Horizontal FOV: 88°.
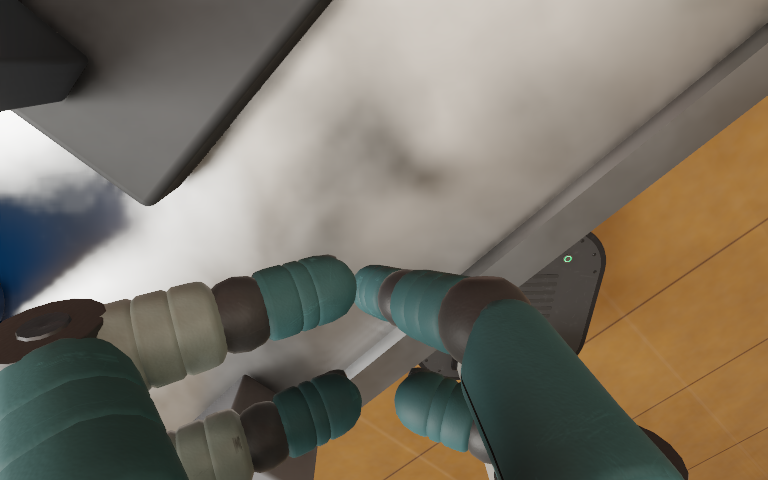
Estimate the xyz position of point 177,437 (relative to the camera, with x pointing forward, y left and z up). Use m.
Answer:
(0.090, 0.047, -0.045)

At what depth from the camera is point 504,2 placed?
0.157 metres

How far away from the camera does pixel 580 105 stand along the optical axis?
0.176m

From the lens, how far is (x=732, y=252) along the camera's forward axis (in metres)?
1.180

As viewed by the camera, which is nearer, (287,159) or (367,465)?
(287,159)

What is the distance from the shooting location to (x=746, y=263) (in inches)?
47.22

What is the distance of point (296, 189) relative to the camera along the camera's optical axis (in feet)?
0.614

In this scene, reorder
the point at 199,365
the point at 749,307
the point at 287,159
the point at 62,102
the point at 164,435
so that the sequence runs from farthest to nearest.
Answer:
the point at 749,307 → the point at 287,159 → the point at 62,102 → the point at 199,365 → the point at 164,435

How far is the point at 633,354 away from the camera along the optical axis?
133.9 cm

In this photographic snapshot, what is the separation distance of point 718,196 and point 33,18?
1.427 m

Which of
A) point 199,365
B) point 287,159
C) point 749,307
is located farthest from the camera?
point 749,307

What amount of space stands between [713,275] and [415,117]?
1.450m

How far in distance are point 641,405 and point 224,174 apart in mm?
1746

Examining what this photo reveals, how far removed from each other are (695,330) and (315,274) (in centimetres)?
163.2

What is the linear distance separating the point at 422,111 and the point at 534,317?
128 mm

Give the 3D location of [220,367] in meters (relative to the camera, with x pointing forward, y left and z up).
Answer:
(0.232, 0.096, -0.075)

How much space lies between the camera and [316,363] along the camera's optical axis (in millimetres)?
234

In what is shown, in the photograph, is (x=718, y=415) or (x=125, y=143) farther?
(x=718, y=415)

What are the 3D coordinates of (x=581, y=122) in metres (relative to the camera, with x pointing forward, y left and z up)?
(0.179, -0.090, 0.053)

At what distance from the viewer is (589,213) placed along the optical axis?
7.32 inches

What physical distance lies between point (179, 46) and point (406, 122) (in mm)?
91

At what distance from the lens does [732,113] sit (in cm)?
16.9

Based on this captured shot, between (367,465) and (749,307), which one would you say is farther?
(367,465)
